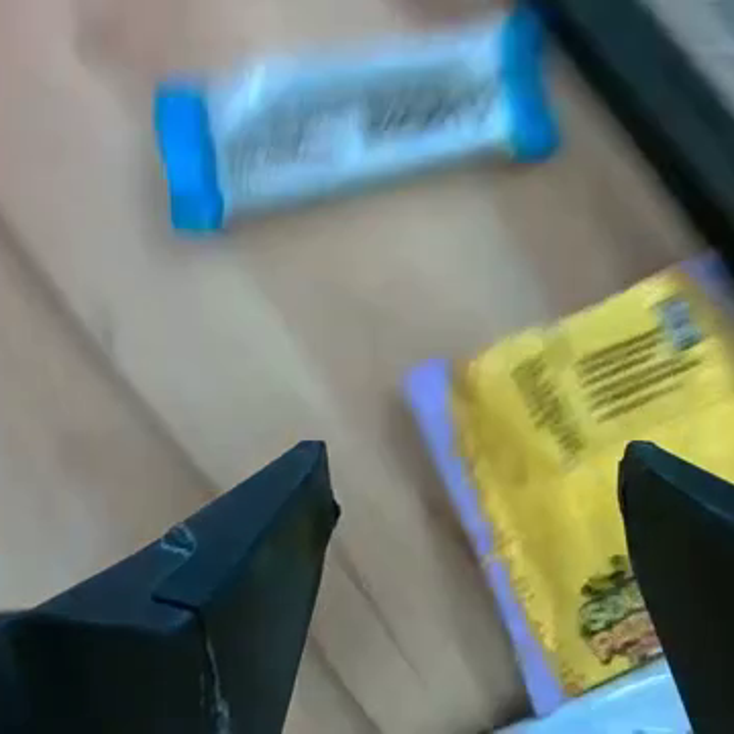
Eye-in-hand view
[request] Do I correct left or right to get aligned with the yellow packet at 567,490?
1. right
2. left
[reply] 1.
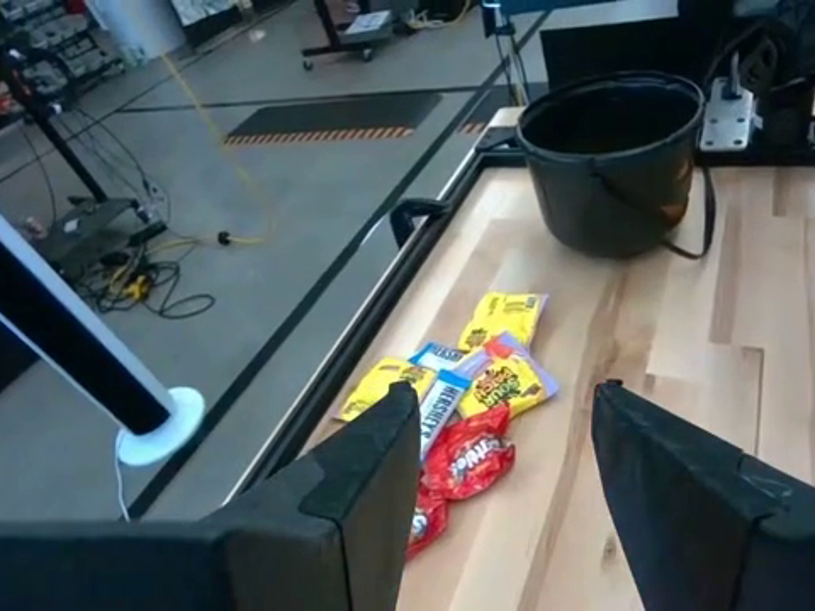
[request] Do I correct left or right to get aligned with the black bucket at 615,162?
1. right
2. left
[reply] 1.
